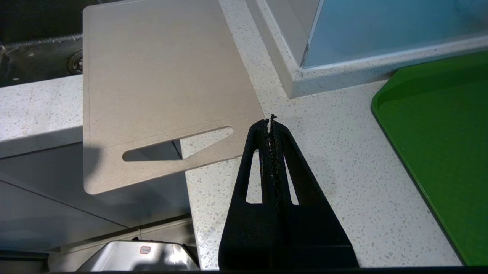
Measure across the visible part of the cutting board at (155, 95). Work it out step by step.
Real size ≈ 26.1 cm
Edge pixels: (83, 98), (254, 92)
Size in pixels = √((254 − 83)² + (98 − 92)²) = 171 px
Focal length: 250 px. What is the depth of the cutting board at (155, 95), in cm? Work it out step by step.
Depth = focal length × real size / size in pixels = 250 × 26.1 / 171 = 38.2 cm
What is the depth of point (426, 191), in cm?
30.0
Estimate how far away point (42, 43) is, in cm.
76.1
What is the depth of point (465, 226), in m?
0.287
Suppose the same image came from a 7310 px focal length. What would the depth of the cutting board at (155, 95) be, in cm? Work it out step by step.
Depth = focal length × real size / size in pixels = 7310 × 26.1 / 171 = 1115.7 cm
